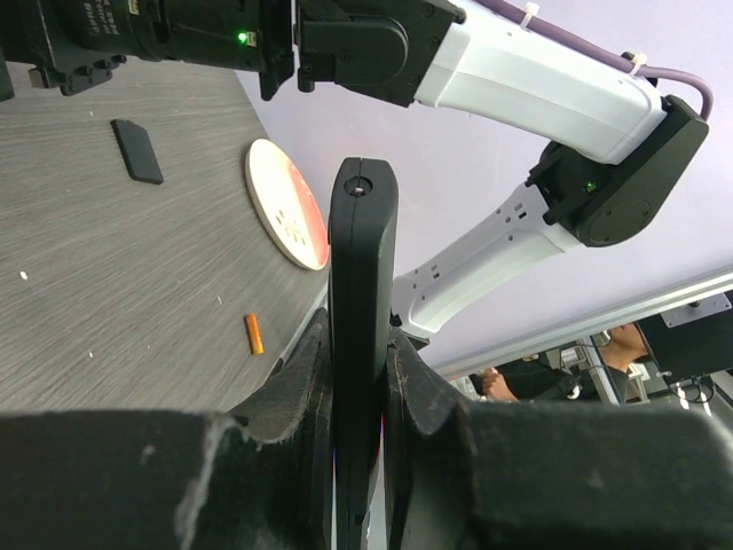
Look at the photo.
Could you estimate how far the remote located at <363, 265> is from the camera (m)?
0.087 metres
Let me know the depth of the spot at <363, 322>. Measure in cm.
9.4 centimetres
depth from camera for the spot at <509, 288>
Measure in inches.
32.0 inches
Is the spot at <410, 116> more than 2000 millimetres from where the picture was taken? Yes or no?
no
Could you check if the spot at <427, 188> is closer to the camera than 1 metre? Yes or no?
yes
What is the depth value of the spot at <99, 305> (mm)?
309 millimetres
